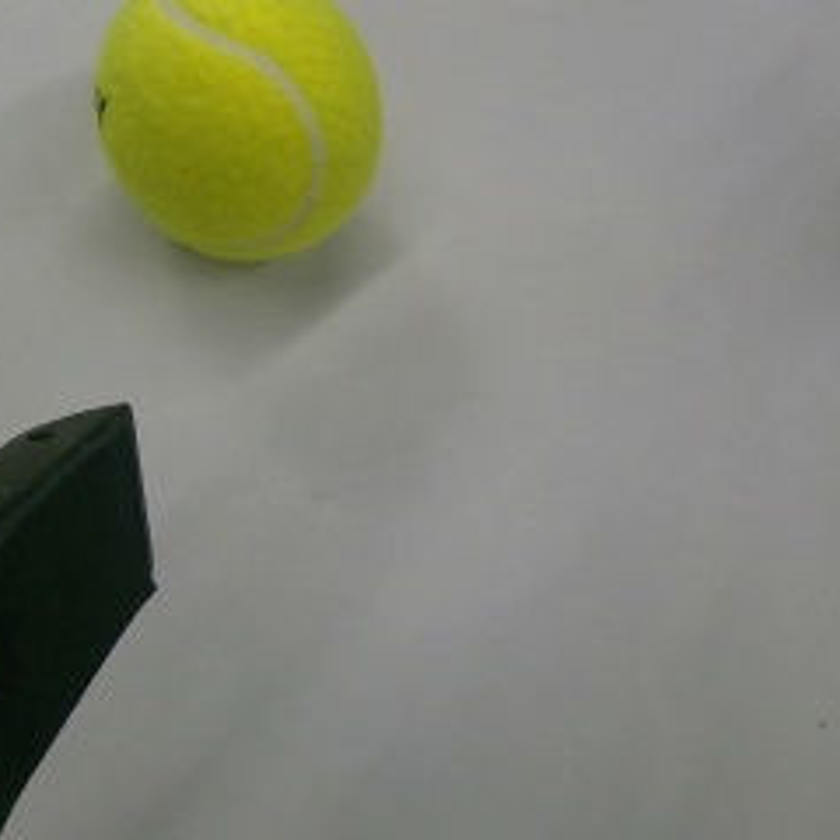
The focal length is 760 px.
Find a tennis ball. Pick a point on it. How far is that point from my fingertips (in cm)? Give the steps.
Where the fingertips would meet: at (505, 433), depth ≈ 11.2 cm
Tennis ball: at (239, 96), depth ≈ 15.2 cm
Ahead = object depth − fingertip depth = 15.2 − 11.2 = 4.0 cm
Right of the fingertips ≈ -5.0 cm
Down from the fingertips ≈ -6.7 cm
Straight-line distance = √(ahead² + right² + down²) = √(4.0² + (-5.0)² + (-6.7)²) = 9.3 cm
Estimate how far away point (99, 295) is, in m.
0.190
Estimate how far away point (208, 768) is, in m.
0.155
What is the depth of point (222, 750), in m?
0.157
